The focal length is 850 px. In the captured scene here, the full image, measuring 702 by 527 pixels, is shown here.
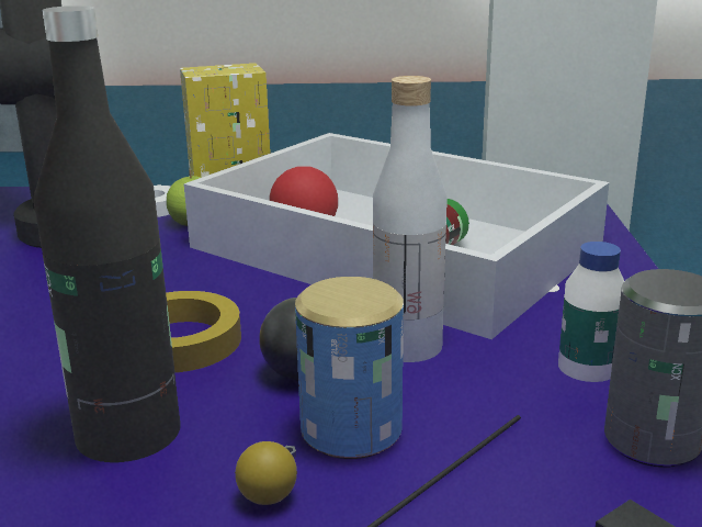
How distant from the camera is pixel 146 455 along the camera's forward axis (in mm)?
597

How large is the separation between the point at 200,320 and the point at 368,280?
0.791ft

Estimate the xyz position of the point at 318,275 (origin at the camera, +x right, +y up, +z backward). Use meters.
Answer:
(-0.032, -0.012, -0.849)

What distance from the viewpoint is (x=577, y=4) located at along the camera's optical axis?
2.006 meters

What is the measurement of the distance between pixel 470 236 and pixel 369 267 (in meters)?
0.202

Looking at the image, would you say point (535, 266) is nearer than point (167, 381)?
No

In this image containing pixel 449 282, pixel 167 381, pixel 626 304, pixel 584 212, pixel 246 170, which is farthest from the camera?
pixel 246 170

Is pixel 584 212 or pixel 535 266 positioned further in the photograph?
pixel 584 212

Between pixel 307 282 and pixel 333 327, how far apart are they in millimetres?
317

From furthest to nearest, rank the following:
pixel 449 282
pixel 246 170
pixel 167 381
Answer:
pixel 246 170
pixel 449 282
pixel 167 381

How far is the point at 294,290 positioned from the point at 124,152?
0.338 m

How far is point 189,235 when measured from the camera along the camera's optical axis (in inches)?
37.41

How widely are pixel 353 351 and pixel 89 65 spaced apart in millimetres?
242

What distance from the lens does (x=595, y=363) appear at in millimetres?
674

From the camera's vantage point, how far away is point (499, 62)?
6.764ft

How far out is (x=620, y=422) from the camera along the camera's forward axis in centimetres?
58.1

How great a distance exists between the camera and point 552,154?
2.151 metres

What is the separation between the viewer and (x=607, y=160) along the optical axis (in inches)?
84.85

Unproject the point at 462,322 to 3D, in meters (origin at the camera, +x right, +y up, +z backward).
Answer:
(0.100, -0.053, -0.761)

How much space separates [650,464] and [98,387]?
1.238 feet

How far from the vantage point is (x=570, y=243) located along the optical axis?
855 millimetres

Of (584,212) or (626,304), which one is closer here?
(626,304)

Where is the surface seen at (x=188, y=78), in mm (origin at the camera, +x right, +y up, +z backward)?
(-190, 216, -988)
